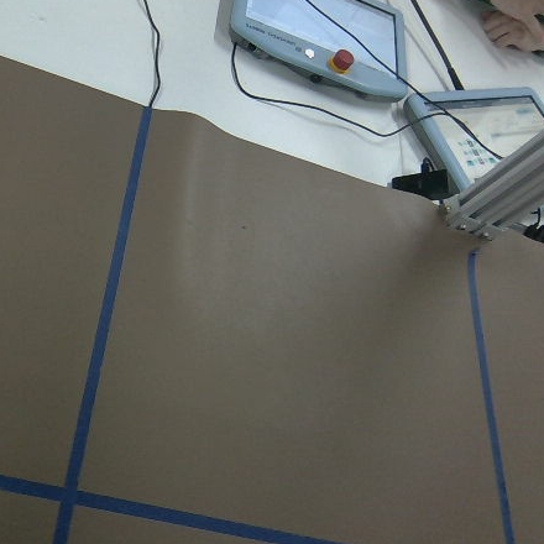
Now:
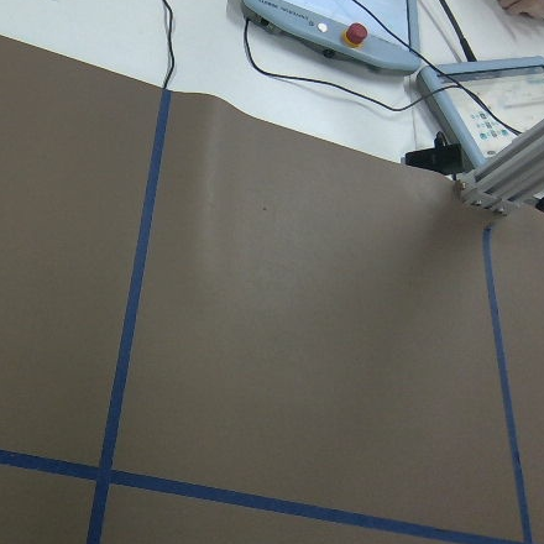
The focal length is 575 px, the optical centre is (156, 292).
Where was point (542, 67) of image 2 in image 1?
[529, 97]
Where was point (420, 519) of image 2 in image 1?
out of view
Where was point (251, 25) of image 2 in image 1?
[239, 49]
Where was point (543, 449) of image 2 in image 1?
[530, 479]
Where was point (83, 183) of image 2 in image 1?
[59, 197]
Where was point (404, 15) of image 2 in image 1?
[392, 44]
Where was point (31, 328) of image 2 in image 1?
out of view
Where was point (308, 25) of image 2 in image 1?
[295, 50]
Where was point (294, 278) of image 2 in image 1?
[274, 298]
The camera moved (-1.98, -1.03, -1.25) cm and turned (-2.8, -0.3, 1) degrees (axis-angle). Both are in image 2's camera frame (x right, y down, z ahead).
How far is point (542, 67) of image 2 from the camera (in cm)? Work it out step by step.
Match in image 1: (529, 97)
Lens distortion: small
Without the rotation = (529, 97) rotated by (2.8, 0.3, -1) degrees = (536, 58)
Shift in y = 58 - 67 = -9 px, too small to triangulate
Depth by eye ≈ 97.5 cm
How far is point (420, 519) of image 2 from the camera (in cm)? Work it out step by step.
Match in image 1: out of view, so can't triangulate
Depth by eye ≈ 50.0 cm
